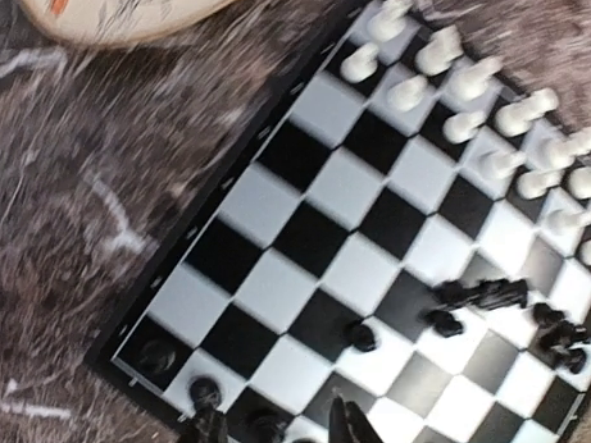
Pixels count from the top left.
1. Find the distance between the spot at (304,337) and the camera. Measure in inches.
8.6 inches
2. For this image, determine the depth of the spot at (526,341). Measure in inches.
9.0 inches
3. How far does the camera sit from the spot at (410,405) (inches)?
8.7 inches
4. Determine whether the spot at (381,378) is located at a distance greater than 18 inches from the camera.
no
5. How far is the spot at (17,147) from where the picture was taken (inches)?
9.1 inches
